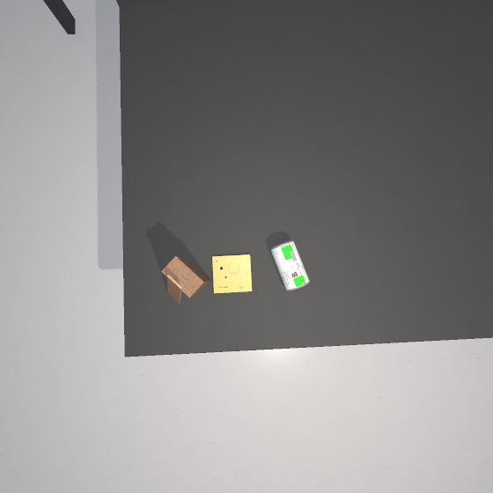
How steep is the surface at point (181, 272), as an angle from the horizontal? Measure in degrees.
0 deg
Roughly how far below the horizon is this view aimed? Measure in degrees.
85 deg
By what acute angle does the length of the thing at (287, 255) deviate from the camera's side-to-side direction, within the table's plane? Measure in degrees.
69 deg
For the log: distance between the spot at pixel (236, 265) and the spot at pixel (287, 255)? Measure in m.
0.146 m
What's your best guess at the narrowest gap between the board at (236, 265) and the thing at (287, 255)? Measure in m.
0.058 m
